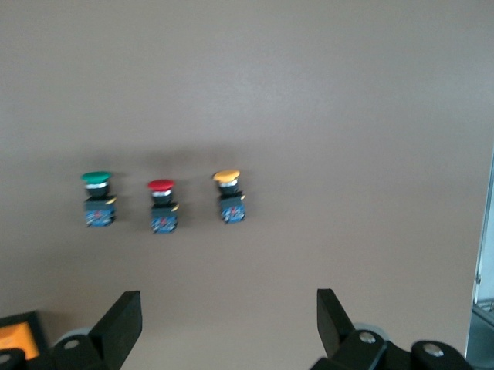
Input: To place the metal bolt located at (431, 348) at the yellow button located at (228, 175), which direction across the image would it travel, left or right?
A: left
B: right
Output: A
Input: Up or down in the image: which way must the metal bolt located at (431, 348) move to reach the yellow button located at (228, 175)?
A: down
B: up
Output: B
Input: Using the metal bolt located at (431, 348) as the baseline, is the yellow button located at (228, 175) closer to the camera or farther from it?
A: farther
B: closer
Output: A
